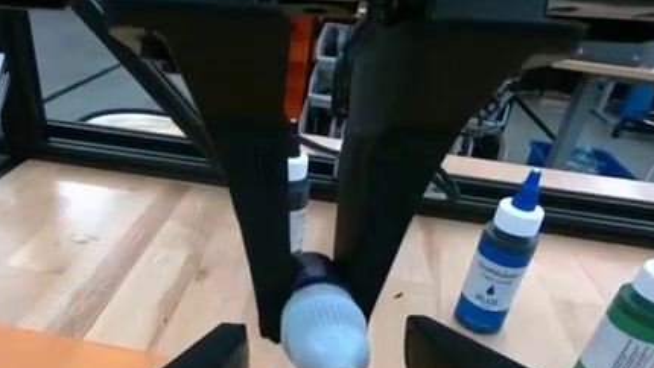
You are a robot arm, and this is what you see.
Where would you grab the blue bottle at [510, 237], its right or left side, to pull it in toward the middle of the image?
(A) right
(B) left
B
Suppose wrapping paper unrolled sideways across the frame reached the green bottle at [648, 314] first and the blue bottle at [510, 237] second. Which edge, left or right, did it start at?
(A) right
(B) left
A
